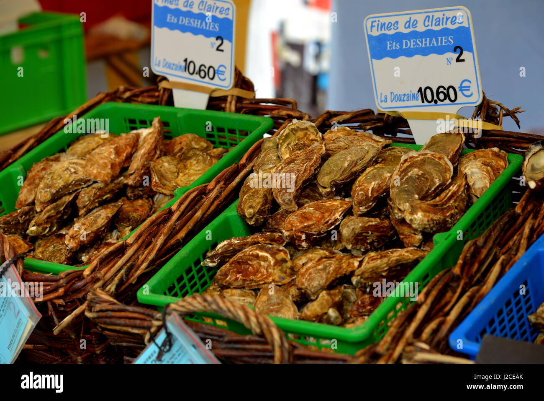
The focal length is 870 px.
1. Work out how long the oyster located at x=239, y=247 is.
I'd say 100 mm.
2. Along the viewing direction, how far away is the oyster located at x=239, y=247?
Looks like 1047 mm.
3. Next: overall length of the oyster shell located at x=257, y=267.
89 mm, roughly.
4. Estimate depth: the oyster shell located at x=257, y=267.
The camera is 1011 mm from the oyster shell located at x=257, y=267.
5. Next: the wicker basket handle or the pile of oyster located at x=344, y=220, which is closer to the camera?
It looks like the wicker basket handle is nearer.
